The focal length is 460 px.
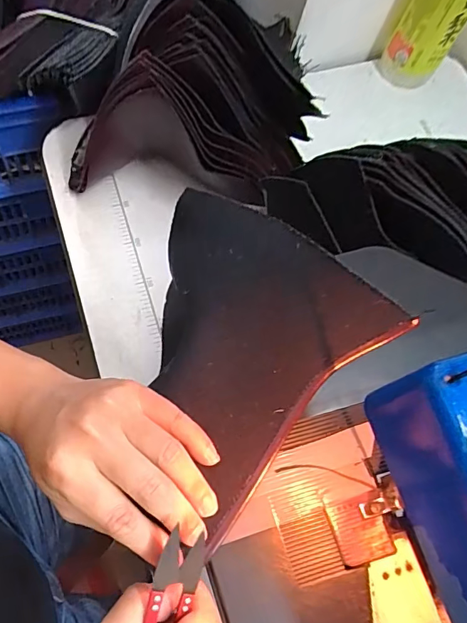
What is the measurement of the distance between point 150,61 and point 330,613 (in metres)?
0.44

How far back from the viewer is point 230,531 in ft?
0.76

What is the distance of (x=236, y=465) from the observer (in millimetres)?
245

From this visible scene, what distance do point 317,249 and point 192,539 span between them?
17.1 cm

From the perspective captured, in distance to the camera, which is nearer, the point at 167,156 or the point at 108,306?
the point at 108,306

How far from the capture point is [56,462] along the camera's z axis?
198 millimetres

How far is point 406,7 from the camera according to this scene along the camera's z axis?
615 millimetres

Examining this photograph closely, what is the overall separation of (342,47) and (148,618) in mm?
655

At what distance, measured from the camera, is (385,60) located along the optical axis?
66.6cm

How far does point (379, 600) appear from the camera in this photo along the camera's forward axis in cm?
23.2

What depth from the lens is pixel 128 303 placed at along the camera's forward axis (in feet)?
1.55

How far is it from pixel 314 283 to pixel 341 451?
0.315ft

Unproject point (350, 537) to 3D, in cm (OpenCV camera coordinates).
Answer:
(6.2, 12.4, 24.4)

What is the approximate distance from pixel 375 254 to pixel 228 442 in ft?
0.52

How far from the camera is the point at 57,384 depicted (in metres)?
0.25

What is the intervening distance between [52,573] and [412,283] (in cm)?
44.3

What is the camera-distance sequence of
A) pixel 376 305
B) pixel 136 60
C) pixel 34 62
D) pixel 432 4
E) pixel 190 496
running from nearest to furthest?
pixel 190 496, pixel 376 305, pixel 136 60, pixel 34 62, pixel 432 4

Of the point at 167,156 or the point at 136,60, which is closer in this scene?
the point at 136,60

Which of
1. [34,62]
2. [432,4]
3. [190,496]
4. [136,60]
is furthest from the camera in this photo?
[432,4]

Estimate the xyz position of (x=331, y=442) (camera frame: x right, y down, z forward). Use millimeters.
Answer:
(54, 77, 264)

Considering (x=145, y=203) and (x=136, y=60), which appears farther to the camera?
(x=145, y=203)

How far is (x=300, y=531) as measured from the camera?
0.791 feet

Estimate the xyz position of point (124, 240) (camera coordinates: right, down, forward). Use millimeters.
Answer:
(-124, -74, 510)
